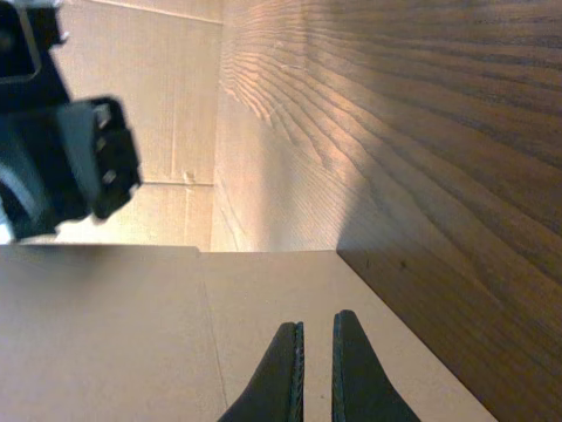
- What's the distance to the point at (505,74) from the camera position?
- About 14 centimeters.
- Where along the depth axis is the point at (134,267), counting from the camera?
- It's 21 centimeters away.
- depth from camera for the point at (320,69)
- Estimated at 31 centimeters.
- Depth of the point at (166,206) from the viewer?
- The depth is 98 centimeters.
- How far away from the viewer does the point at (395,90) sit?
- About 21 centimeters.
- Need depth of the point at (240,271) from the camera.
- 23 centimeters from the camera.
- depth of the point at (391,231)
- The depth is 21 centimeters.
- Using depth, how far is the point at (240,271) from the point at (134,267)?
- Approximately 6 centimeters.
